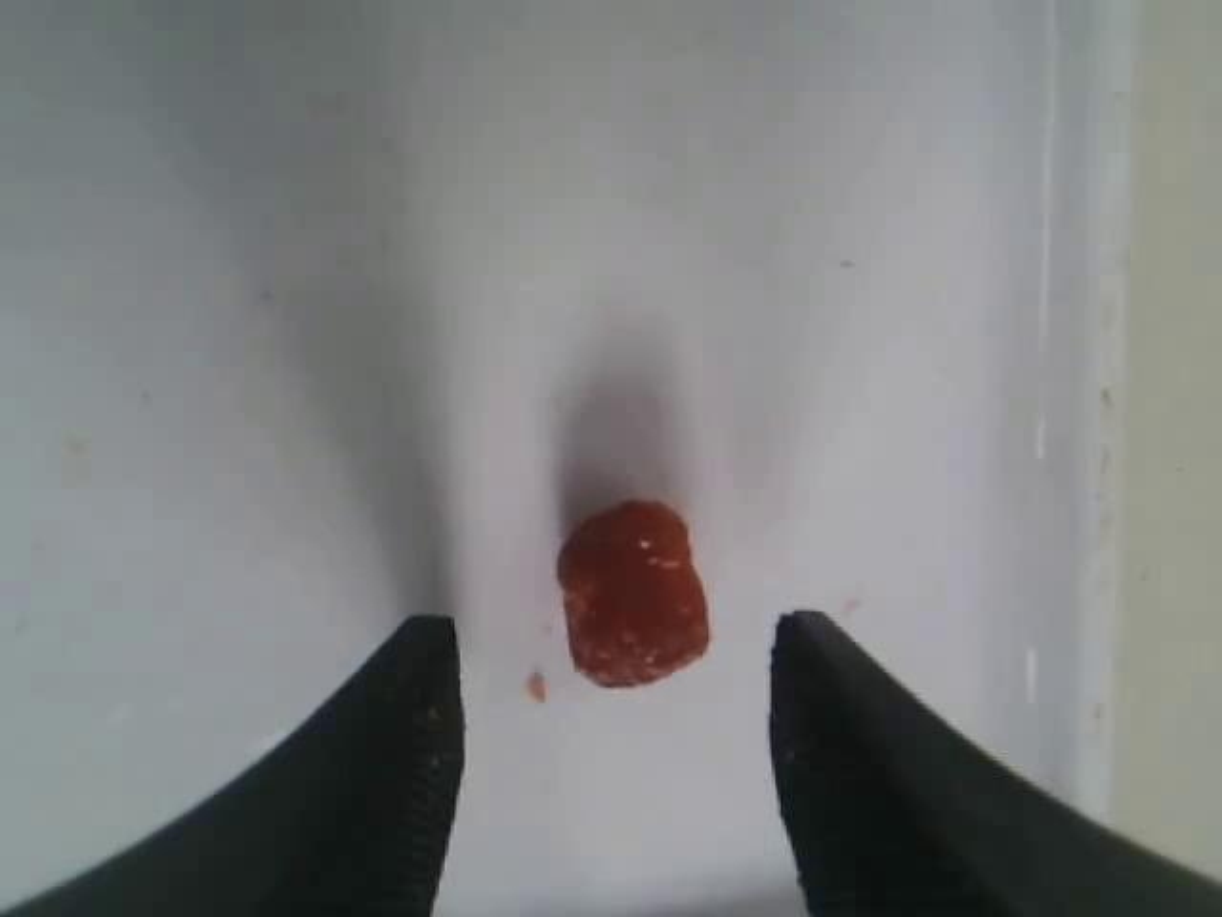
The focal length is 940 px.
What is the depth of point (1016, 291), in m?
0.150
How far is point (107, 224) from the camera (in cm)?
11.9
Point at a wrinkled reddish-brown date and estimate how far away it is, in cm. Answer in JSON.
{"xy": [634, 593], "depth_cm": 12.1}
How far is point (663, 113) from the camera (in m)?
0.135
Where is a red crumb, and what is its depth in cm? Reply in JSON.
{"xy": [537, 686], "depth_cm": 13.8}
